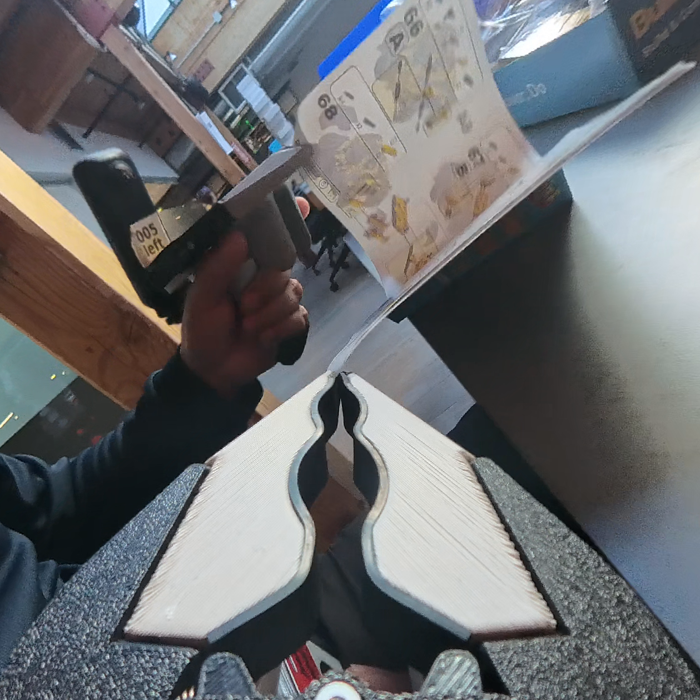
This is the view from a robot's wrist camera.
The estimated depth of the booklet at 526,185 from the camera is 8.4 inches.
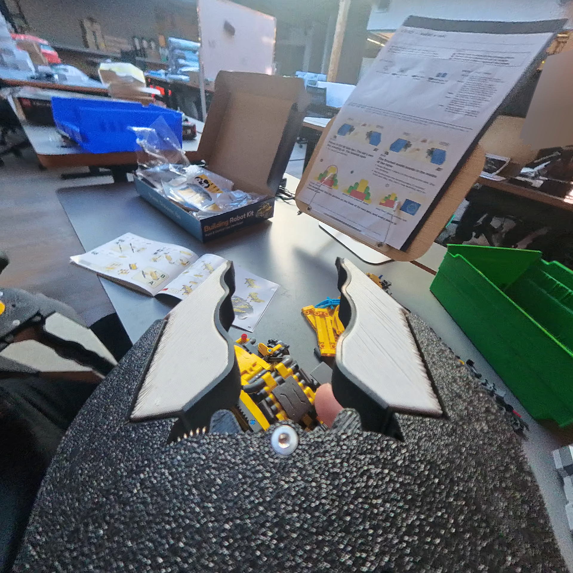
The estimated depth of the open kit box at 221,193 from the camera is 25.5 inches.
